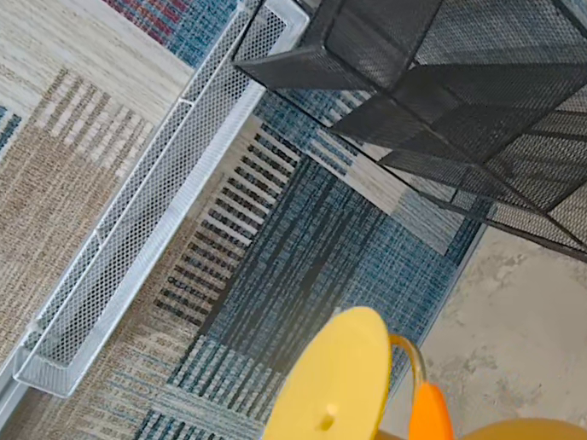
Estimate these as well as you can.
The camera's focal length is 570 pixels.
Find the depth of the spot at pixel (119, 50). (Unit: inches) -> The camera is 28.3 in from the spot at pixel (119, 50).
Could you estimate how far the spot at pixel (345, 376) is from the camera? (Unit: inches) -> Estimated at 7.5 in.
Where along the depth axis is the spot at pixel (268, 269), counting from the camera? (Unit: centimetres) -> Its depth is about 79.0 cm.
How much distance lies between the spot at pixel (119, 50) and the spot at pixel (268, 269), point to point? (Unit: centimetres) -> approx 28.1 cm
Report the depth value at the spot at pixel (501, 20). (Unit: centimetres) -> Its depth is about 54.7 cm.
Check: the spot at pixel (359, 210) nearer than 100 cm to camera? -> Yes
